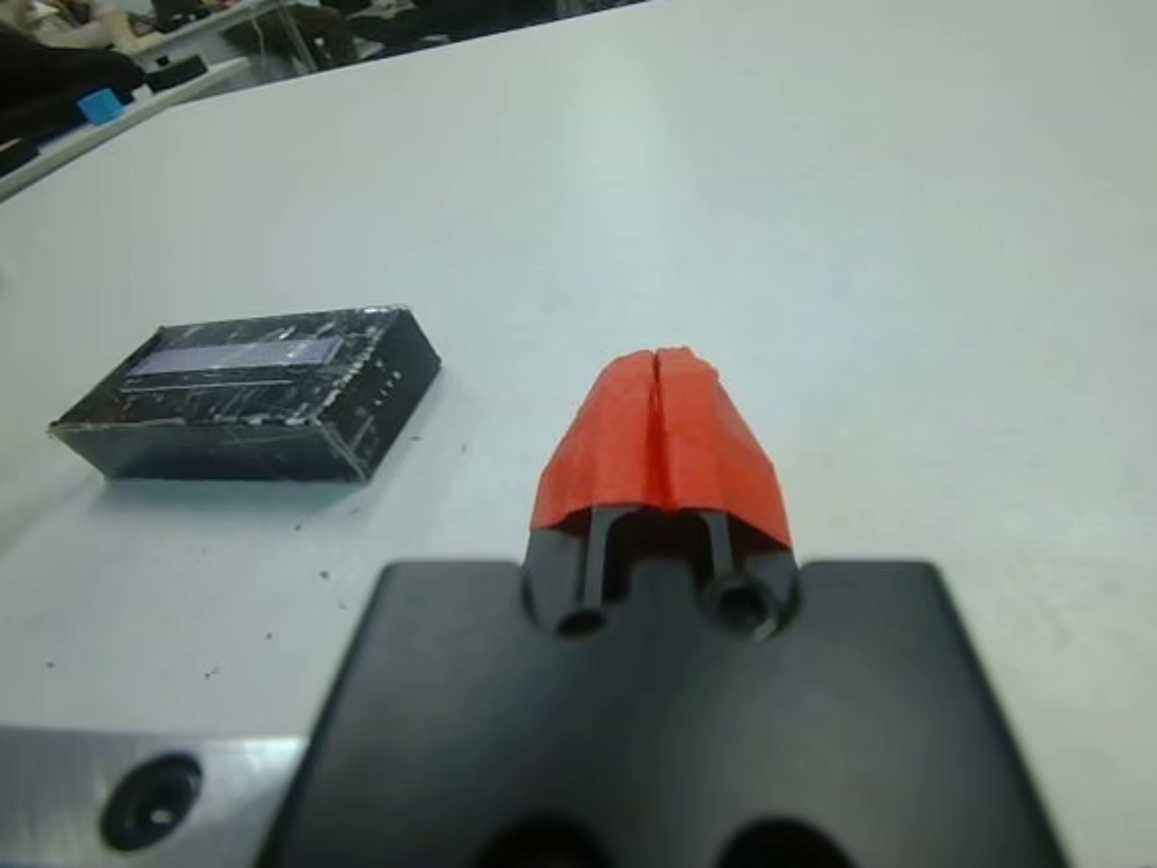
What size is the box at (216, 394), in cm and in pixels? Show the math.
Actual span ≈ 11.5 cm
Edge pixels: (87, 394), (421, 394)
Span in pixels = 421 - 87 = 334 px
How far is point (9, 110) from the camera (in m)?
0.858
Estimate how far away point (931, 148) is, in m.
0.250
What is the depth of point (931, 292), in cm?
18.1
